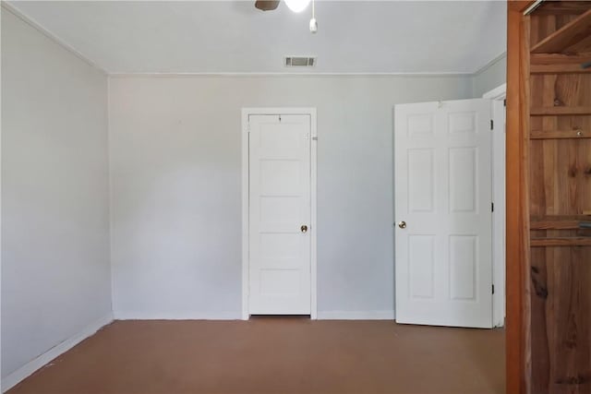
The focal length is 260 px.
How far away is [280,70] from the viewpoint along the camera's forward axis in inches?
102

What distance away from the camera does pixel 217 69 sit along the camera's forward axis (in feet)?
8.41

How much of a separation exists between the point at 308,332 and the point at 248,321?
2.05 ft

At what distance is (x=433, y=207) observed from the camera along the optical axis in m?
2.52

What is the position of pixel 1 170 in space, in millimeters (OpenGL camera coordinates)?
(-1898, 173, -1704)

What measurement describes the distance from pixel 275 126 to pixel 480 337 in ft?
8.83

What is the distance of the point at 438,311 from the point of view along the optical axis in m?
2.51

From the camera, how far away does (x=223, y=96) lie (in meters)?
2.69

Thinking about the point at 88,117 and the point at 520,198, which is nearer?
the point at 520,198

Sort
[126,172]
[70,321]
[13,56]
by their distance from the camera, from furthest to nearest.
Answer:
[126,172]
[70,321]
[13,56]

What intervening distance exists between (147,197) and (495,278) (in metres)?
3.46

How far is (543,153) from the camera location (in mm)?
1525

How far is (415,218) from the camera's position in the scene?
8.34 feet

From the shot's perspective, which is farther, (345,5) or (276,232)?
(276,232)

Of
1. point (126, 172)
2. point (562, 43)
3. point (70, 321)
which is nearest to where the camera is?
point (562, 43)

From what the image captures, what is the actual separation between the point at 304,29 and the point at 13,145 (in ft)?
7.08

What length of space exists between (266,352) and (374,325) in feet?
3.58

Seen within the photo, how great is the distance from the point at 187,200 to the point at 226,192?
1.33 ft

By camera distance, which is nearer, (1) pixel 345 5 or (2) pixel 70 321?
(1) pixel 345 5

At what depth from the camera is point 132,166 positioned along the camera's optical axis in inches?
106

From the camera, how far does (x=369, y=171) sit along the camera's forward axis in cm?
268

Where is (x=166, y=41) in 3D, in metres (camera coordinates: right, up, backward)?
(-1.02, 1.24, -2.10)

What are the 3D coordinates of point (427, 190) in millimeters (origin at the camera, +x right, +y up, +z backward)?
(1261, 62, -2531)
